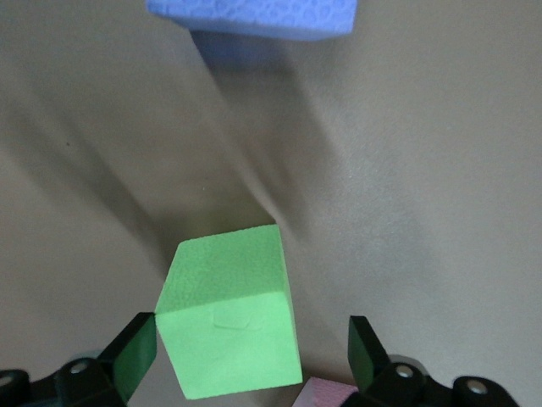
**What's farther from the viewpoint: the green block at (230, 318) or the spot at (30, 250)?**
spot at (30, 250)

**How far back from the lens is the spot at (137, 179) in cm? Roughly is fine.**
18

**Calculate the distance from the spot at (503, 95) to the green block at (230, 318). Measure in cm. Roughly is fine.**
17

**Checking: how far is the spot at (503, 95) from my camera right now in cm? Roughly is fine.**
17

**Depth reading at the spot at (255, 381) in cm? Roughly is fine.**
16

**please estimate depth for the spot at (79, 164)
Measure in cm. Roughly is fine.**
17

